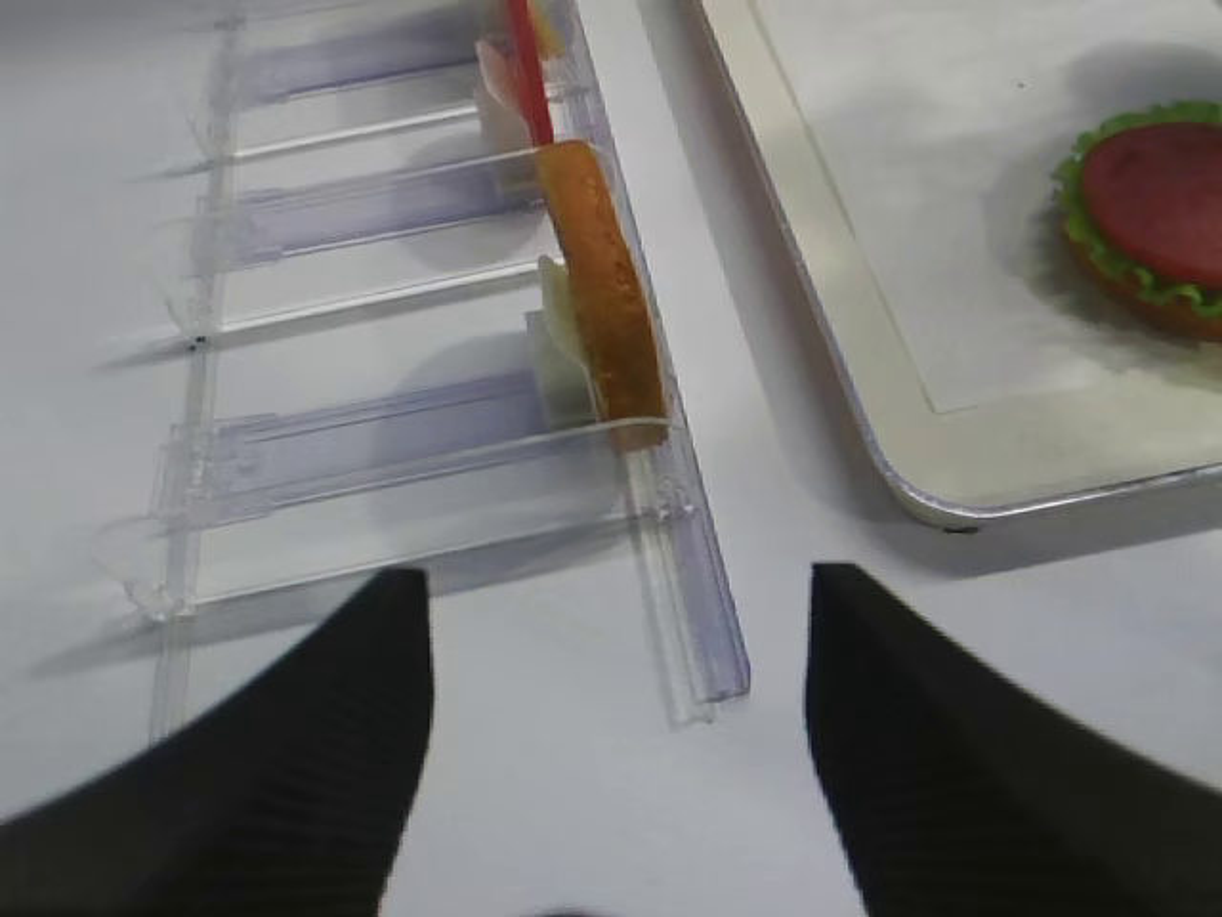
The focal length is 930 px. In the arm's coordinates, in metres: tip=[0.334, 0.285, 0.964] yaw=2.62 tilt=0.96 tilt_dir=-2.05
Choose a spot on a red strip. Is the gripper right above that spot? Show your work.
Red strip: at (531, 94)
Going straight down, the gripper lands at: (657, 855)
Gap right in the picture ≈ -0.038 m
Gap up in the picture ≈ 0.270 m
Picture right, in the arm's axes = (cos(yaw), sin(yaw)) = (cos(2.62), sin(2.62)) = (-0.867, 0.498)
Picture up, in the arm's axes = (-sin(yaw), cos(yaw)) = (-0.498, -0.867)
Move = gap right × picture right + gap up × picture up = -0.038 × (-0.867, 0.498) + 0.270 × (-0.498, -0.867) = (-0.102, -0.253) m
Target = tip + move = (0.334, 0.285) + (-0.102, -0.253) = (0.232, 0.032) m
Distance to move = √((-0.102)² + (-0.253)²) = 0.273 m
Lined up (within 0.02 m)? 0.273 ≥ 0.02, so no
